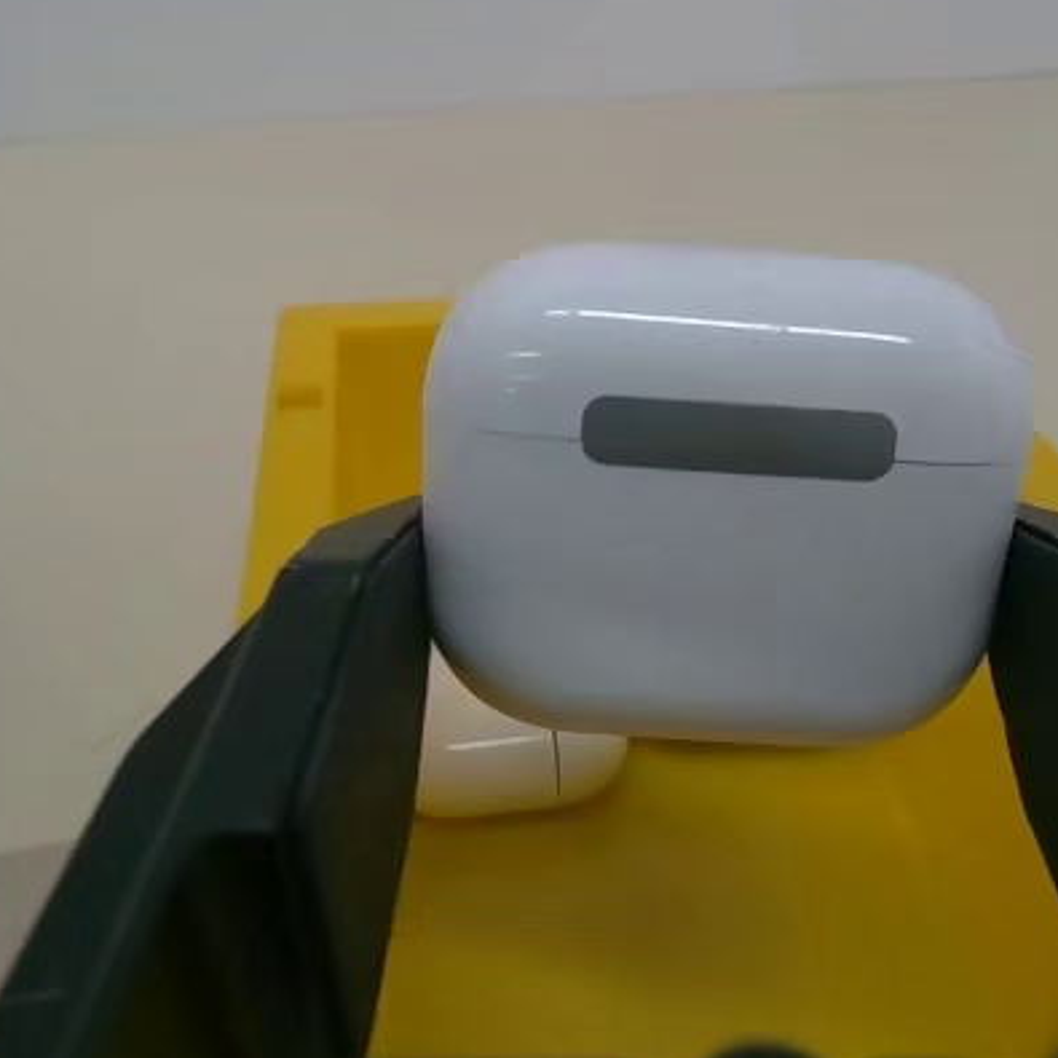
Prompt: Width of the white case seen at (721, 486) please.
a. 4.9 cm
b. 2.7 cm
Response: a

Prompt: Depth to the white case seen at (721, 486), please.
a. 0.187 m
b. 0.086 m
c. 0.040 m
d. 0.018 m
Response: b

